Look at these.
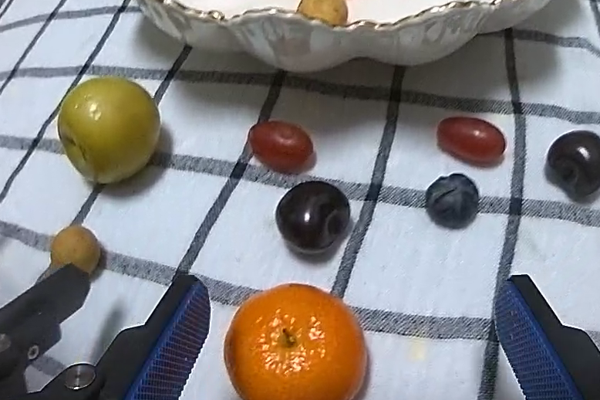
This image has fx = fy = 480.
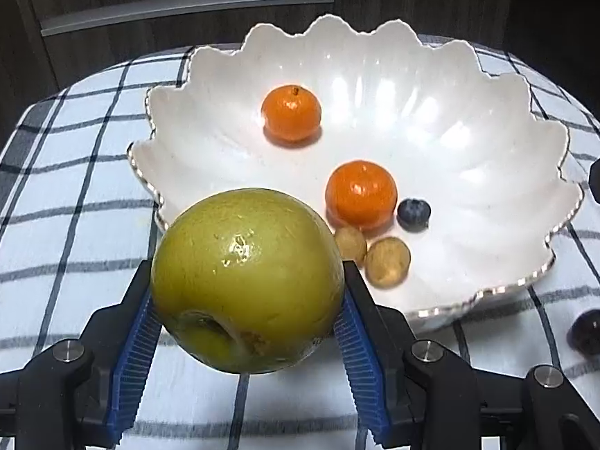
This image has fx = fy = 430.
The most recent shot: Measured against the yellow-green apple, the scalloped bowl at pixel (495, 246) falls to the right in the image.
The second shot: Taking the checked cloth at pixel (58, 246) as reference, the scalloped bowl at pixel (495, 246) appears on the right side in the photo.
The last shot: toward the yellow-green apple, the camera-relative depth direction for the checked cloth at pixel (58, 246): closer
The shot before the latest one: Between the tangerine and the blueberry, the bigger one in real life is the tangerine.
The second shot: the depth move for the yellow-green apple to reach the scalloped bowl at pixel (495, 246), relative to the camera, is farther
